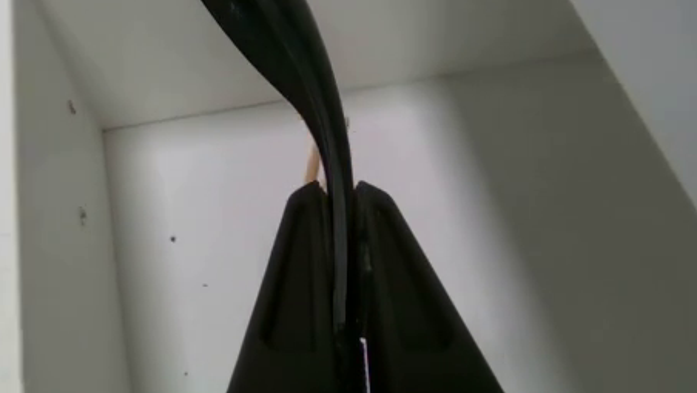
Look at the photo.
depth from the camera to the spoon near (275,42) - 11.5cm
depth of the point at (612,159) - 35.1cm
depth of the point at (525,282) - 31.1cm
